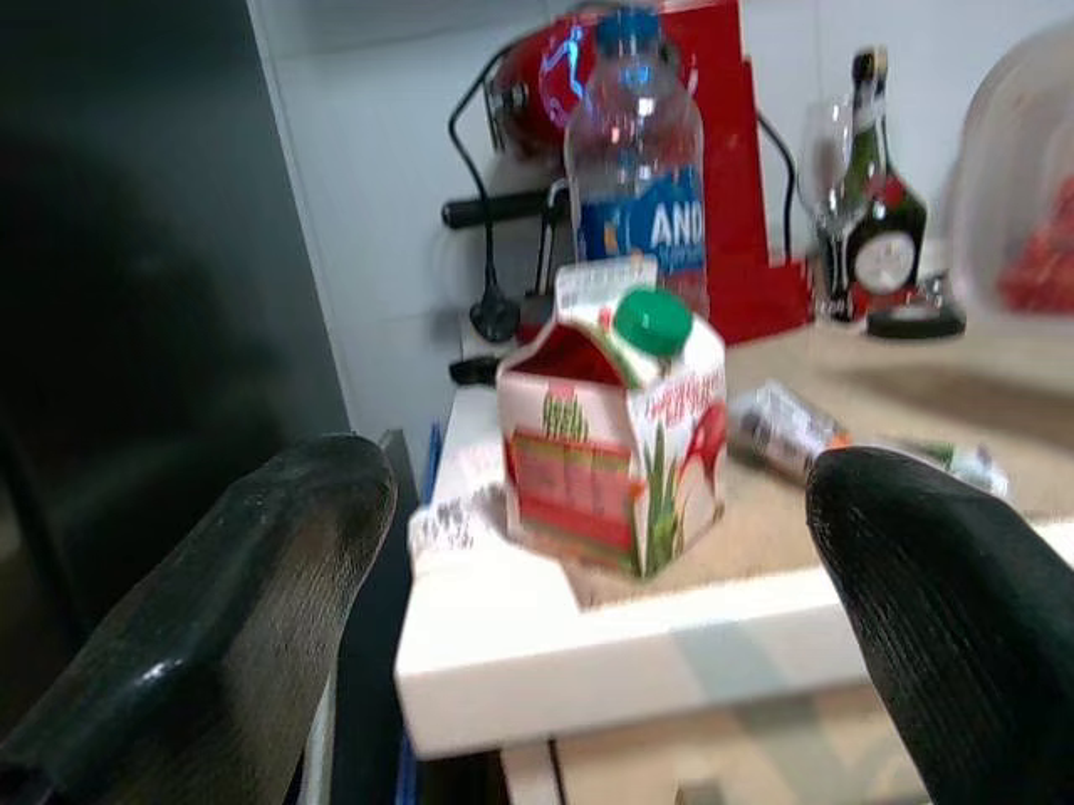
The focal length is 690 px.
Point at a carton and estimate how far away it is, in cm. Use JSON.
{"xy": [613, 426], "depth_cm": 22.4}
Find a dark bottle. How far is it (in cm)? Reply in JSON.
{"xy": [885, 238], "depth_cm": 65.1}
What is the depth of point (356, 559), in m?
0.089
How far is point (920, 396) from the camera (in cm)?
37.3
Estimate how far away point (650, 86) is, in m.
0.309
